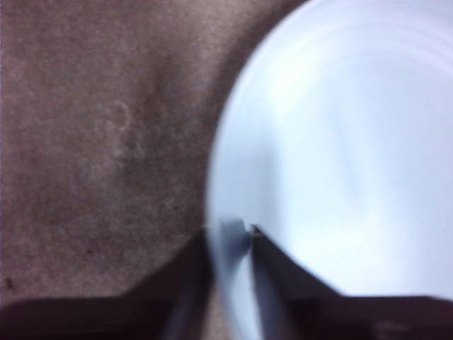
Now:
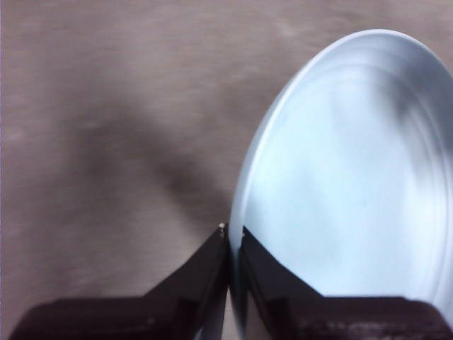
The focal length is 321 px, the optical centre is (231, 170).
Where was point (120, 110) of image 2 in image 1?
out of view
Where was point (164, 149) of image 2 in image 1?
out of view
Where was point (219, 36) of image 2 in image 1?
out of view
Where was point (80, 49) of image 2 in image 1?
out of view
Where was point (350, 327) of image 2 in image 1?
on the gripper
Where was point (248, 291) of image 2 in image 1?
on the gripper
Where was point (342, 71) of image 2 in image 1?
out of view
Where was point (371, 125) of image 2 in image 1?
out of view
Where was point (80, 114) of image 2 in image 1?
out of view
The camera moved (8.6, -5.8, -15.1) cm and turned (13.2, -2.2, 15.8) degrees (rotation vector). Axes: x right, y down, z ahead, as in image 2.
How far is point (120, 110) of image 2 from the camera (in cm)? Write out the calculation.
In image 1: out of view, so can't triangulate
Depth ≈ 34.4 cm
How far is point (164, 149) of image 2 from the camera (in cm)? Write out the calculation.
In image 1: out of view, so can't triangulate
Depth ≈ 33.7 cm
